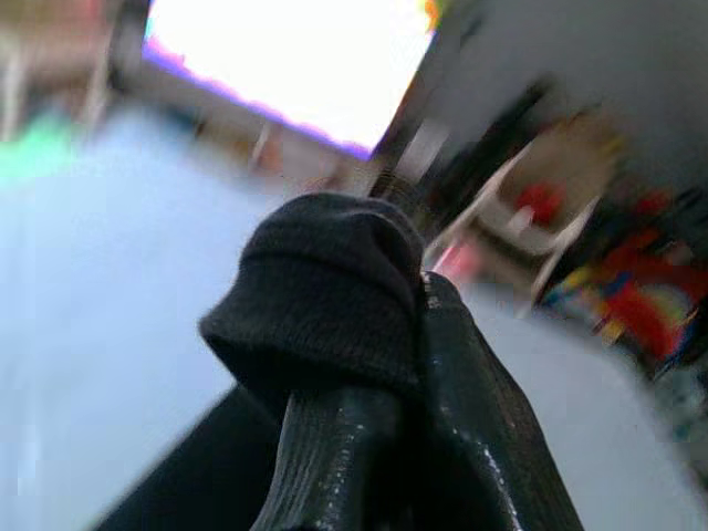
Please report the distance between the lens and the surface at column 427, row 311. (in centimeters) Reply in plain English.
The estimated depth of the surface at column 427, row 311 from the camera is 7.4 cm.
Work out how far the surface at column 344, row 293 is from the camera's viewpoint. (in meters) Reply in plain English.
Measured from the camera, the surface at column 344, row 293 is 0.064 m away.
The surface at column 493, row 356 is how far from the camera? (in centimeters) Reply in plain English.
The estimated depth of the surface at column 493, row 356 from the camera is 7.1 cm.
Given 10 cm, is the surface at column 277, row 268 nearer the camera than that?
yes
